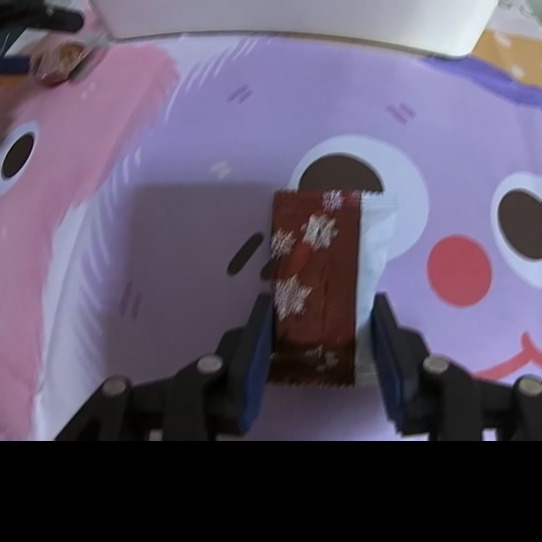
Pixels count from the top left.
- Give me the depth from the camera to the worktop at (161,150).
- I'd say 17.1 cm.
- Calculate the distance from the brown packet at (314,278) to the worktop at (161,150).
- About 11.7 cm apart.
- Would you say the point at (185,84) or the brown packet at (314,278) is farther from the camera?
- It would be the point at (185,84).
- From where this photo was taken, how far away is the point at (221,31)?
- 20.7 cm from the camera.
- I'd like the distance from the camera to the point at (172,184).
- The point at (172,184) sits about 16.1 cm away.
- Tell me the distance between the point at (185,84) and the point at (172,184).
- Approximately 7.5 cm.
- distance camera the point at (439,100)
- The point at (439,100) sits about 16.4 cm away.
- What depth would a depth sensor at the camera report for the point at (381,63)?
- Somewhere near 18.0 cm.
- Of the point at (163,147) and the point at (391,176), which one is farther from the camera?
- The point at (163,147) lies farther out.
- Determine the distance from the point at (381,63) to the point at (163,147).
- Straight line: 14.2 cm.
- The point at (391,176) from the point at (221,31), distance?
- Around 16.3 cm.
